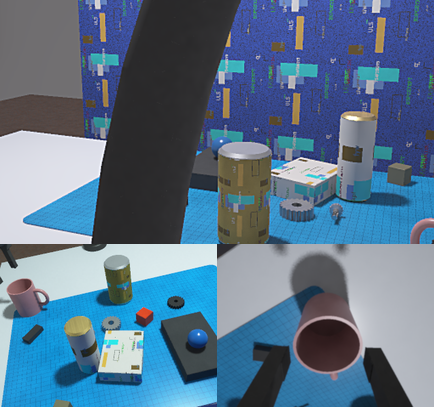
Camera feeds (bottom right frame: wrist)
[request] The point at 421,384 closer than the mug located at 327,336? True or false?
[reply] false
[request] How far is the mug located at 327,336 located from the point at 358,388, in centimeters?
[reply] roughly 14.1 cm
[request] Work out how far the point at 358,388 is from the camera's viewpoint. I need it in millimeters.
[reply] Its depth is about 308 mm.
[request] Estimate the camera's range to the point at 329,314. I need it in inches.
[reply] 5.8 in.
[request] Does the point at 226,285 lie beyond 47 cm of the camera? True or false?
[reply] false
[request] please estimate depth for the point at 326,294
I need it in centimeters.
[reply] I'd estimate 20.9 cm.
